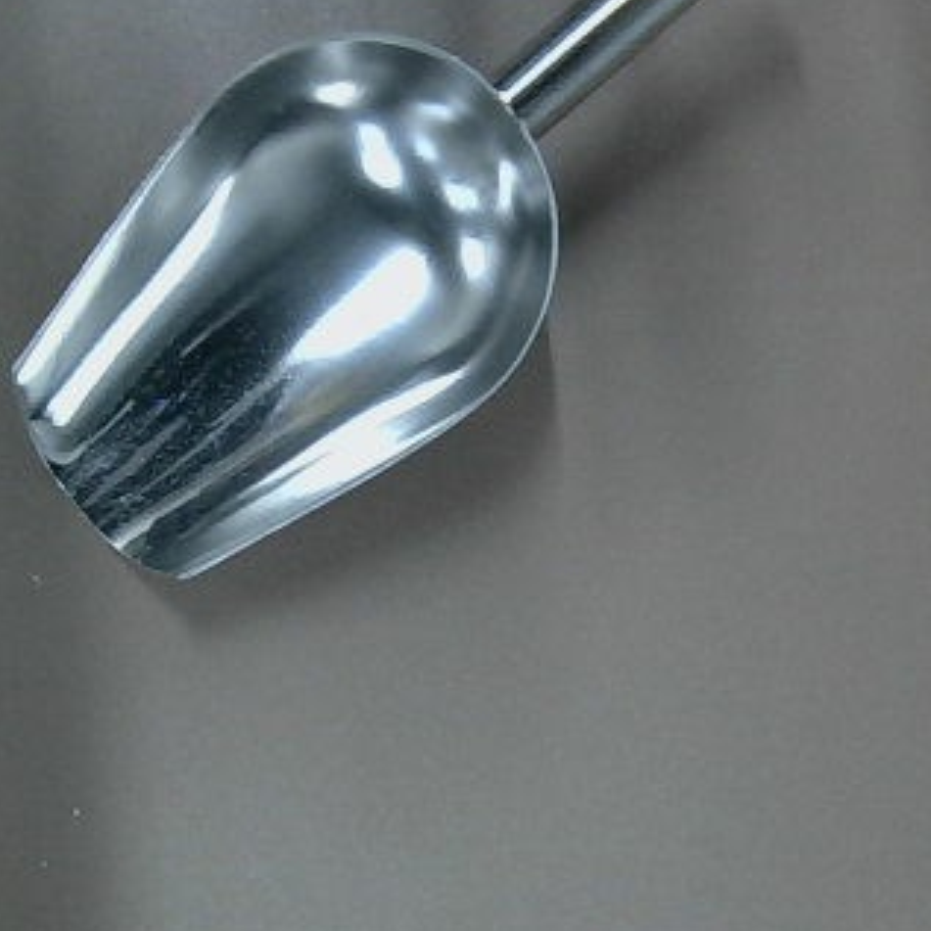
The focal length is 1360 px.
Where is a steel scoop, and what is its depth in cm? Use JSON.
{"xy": [298, 309], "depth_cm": 33.3}
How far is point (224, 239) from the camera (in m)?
0.330
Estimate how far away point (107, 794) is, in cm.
35.9
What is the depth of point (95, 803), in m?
0.359
